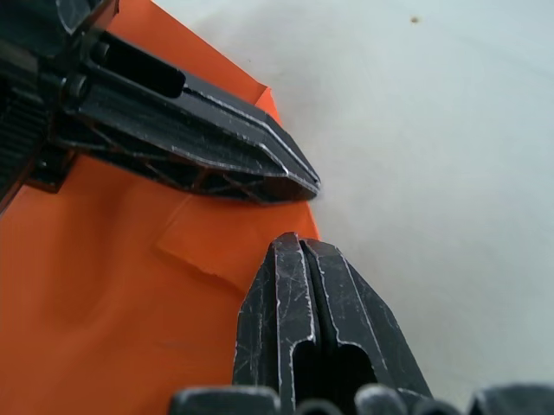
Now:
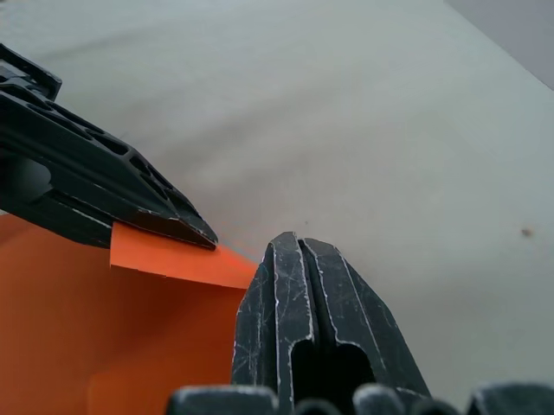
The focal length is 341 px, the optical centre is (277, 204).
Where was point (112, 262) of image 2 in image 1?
moved
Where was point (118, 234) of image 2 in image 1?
moved
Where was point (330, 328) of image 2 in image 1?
on the gripper
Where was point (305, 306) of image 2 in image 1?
on the gripper
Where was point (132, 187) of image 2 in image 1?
moved
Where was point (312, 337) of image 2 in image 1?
on the gripper
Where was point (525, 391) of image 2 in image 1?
on the gripper
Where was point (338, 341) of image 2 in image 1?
on the gripper
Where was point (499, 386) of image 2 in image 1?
on the gripper
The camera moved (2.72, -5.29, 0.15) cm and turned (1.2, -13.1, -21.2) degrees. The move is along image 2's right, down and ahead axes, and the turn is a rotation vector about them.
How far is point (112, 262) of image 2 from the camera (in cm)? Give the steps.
Same point in image 1: it moved, so can't triangulate
Estimated depth ≈ 9.2 cm
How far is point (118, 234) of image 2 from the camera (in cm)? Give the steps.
Same point in image 1: it moved, so can't triangulate
Estimated depth ≈ 9.9 cm
